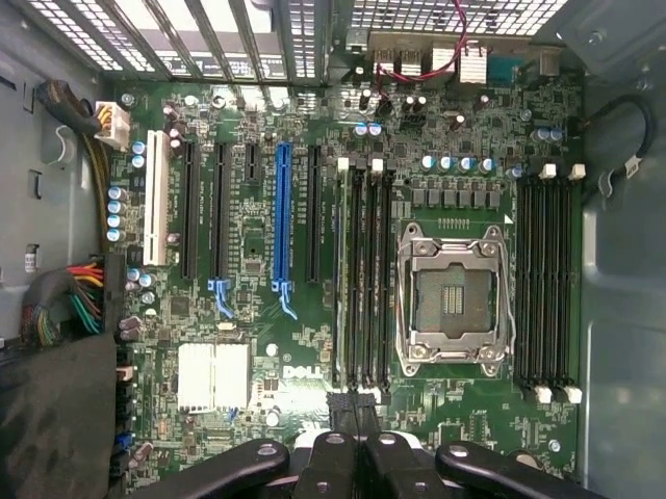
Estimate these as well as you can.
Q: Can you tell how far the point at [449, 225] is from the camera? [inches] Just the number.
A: 11.2
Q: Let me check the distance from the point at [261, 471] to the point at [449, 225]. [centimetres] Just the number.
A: 23.1
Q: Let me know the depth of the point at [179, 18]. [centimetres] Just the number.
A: 20.6
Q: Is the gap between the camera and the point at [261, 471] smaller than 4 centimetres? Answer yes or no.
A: No.
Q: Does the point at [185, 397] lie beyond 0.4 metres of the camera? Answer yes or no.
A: No.
